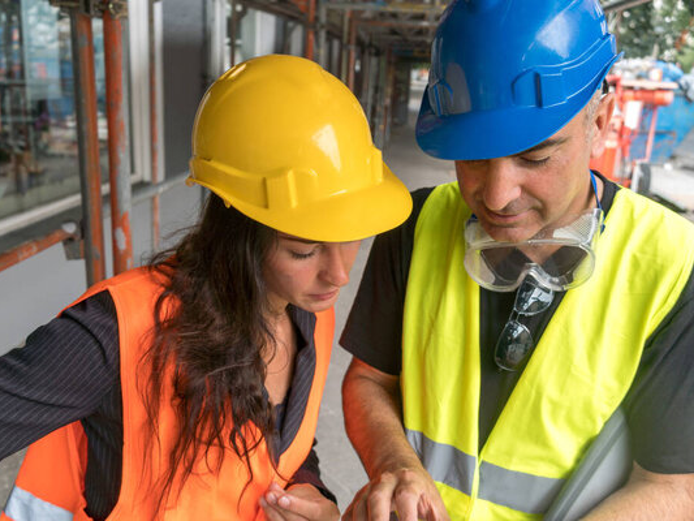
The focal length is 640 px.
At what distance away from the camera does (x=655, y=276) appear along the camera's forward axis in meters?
1.26

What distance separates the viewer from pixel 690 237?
4.14 feet

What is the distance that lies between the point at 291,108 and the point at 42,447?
2.89 feet

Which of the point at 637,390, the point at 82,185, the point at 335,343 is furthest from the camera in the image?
the point at 335,343

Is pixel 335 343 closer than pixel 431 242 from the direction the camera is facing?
No

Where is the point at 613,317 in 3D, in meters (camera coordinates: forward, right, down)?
(1.28, 0.53, 0.11)

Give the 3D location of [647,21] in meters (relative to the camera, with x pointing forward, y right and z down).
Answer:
(15.66, 7.34, -5.83)

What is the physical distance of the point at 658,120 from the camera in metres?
11.9

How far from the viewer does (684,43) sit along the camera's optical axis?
17.8 m

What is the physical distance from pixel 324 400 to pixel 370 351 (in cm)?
237

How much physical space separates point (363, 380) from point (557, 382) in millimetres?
497

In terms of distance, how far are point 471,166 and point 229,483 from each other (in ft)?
2.80

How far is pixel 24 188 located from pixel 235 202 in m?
4.09

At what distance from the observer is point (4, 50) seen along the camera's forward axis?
4855 millimetres

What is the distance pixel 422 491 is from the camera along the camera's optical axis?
4.08 ft

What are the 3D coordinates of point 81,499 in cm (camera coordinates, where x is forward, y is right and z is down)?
(136, -56, 51)

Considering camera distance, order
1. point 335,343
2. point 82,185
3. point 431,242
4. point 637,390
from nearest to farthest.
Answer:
point 637,390 < point 431,242 < point 82,185 < point 335,343

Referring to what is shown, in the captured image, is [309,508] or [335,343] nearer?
[309,508]

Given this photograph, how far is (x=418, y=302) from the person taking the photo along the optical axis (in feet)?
4.93

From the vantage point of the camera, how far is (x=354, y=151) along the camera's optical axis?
138 cm

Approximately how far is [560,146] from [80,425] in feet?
3.68

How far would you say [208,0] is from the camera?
223 inches

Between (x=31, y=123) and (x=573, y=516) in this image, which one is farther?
(x=31, y=123)
